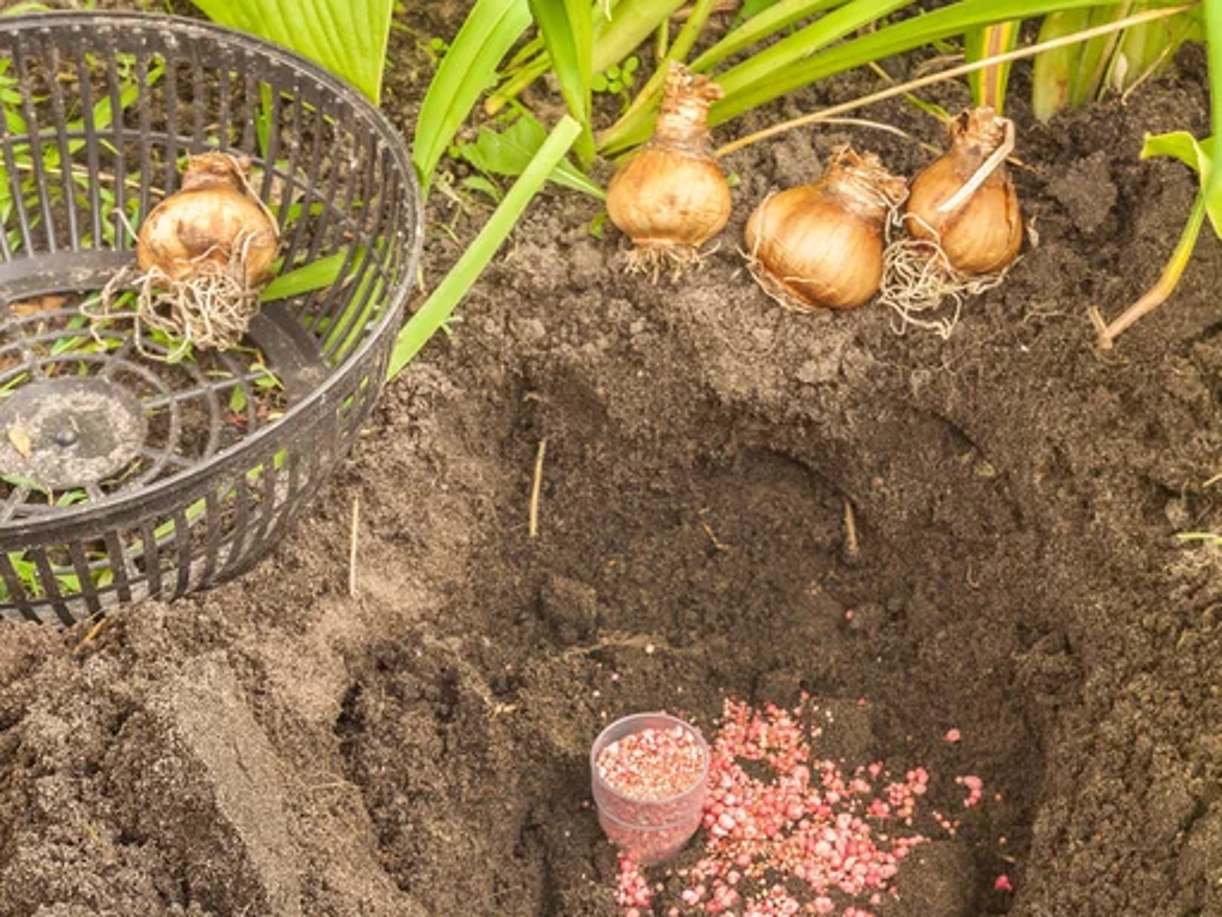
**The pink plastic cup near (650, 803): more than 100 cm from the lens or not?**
No.

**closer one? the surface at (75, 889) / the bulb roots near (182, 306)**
The surface at (75, 889).

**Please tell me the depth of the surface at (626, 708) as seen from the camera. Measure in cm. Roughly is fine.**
About 81 cm.

